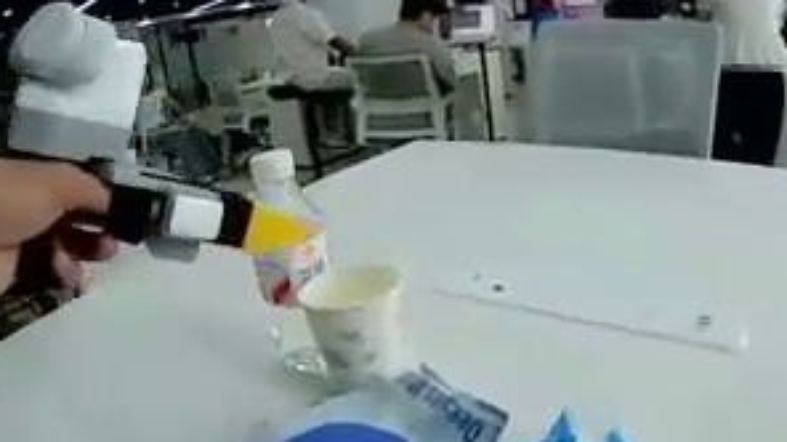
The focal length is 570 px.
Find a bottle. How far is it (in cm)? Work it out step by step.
Pixel: (280, 270)
Edge pixels: (253, 262), (325, 260)
Span in the image = √((325 − 253)² + (262 − 260)²) = 72 px
Real span ≈ 5.7 cm
Distance = focal length × real span / span in the image = 570 × 5.7 / 72 = 45.1 cm
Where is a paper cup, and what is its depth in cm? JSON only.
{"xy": [368, 328], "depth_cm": 40.1}
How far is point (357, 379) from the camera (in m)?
0.42
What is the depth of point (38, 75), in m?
0.22
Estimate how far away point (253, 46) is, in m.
4.89
